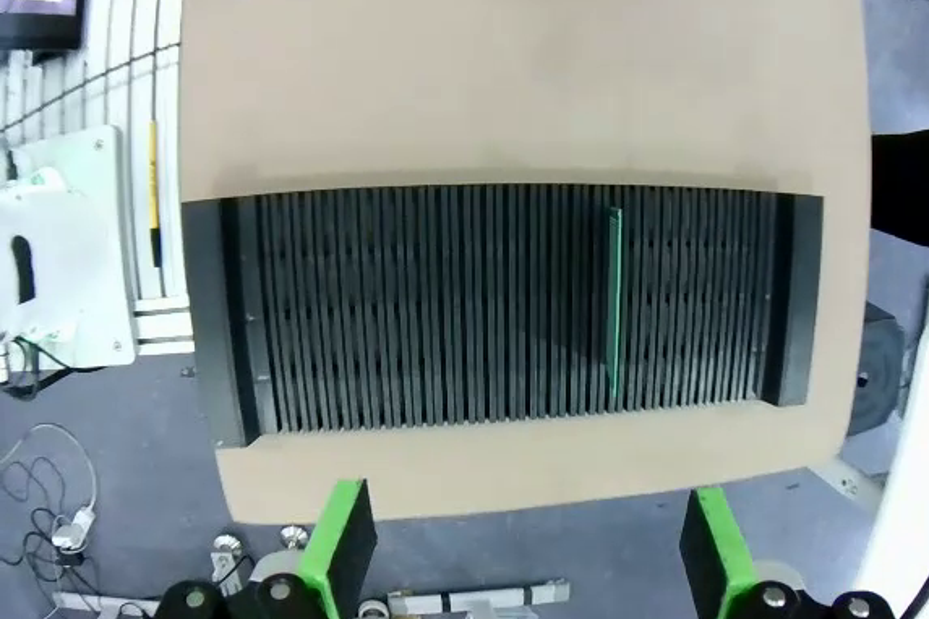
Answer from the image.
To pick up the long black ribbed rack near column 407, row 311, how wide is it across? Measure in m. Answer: 0.177 m
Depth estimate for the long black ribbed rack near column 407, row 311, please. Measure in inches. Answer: 16.1 in
